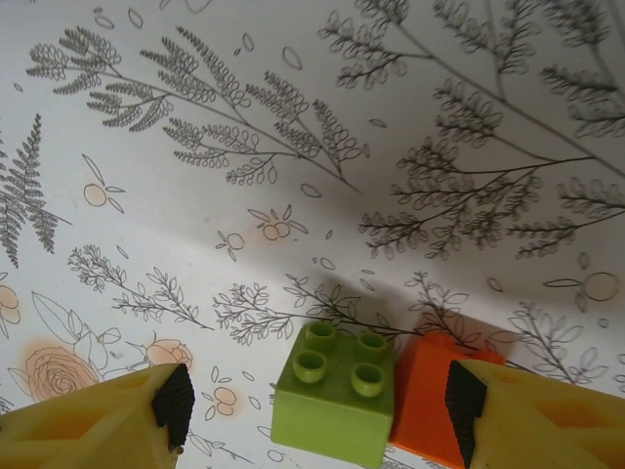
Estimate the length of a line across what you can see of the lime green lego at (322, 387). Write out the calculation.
Real size ≈ 3.0 cm
Edges: (281, 377), (392, 405)
Size in pixels = √((392 - 281)² + (405 - 377)²) = 114 px
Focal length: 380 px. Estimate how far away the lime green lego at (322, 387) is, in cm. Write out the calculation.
Depth = focal length · real size / size in pixels = 380 · 3.0 / 114 = 10.0 cm
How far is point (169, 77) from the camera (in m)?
0.112
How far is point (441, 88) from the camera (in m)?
0.099
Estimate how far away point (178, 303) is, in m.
0.136
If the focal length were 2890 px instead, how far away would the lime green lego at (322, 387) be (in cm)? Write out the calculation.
Depth = focal length · real size / size in pixels = 2890 · 3.0 / 114 = 76.1 cm
